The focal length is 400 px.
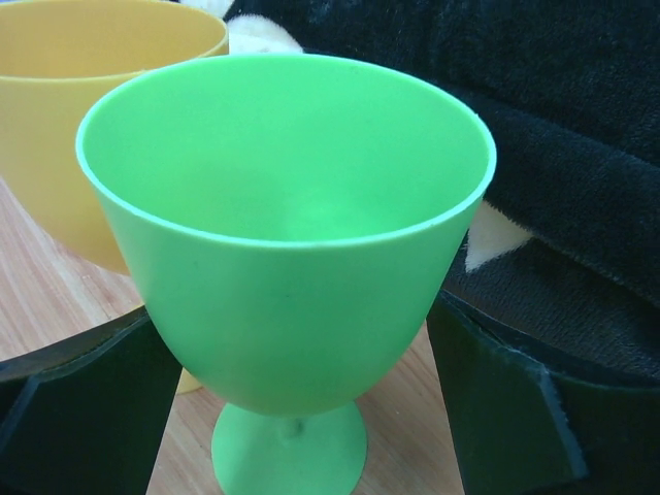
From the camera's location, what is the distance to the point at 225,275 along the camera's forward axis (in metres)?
0.060

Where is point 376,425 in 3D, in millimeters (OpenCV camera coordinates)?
(26, 92, 205)

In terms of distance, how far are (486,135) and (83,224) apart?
12.0cm

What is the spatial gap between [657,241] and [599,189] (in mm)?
24

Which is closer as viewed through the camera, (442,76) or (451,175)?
(451,175)

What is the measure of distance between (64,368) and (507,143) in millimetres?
161

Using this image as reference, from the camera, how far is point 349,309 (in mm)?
67

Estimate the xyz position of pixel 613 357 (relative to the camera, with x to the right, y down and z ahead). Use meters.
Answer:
(0.118, 0.046, 0.164)

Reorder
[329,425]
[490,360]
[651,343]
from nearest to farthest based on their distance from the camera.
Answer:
1. [490,360]
2. [651,343]
3. [329,425]

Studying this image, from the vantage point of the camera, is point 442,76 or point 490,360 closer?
point 490,360

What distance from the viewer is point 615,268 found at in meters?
0.137

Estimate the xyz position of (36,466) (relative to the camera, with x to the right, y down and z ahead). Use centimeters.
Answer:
(-5.1, 3.9, 7.0)

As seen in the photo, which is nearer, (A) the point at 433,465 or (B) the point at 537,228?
(B) the point at 537,228

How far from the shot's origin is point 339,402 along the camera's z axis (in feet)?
0.324

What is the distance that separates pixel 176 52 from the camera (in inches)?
6.24

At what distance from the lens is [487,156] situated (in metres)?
0.080

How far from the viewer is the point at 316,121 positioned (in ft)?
0.392

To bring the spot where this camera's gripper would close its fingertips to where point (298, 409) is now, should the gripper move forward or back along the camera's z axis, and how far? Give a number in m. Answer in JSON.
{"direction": "back", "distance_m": 0.054}

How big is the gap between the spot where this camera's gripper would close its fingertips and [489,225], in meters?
0.095

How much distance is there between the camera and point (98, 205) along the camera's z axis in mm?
121

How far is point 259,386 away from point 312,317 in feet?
0.093

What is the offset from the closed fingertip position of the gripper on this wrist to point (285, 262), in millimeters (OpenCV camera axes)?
(1, -17, -92)

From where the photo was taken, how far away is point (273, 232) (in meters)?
0.135

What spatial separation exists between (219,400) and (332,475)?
0.226 ft

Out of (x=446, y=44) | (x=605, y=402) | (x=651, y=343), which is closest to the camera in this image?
(x=605, y=402)

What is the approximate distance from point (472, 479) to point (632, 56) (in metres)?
0.142

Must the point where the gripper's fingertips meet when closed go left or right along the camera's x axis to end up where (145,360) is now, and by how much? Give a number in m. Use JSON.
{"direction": "left", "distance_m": 0.044}
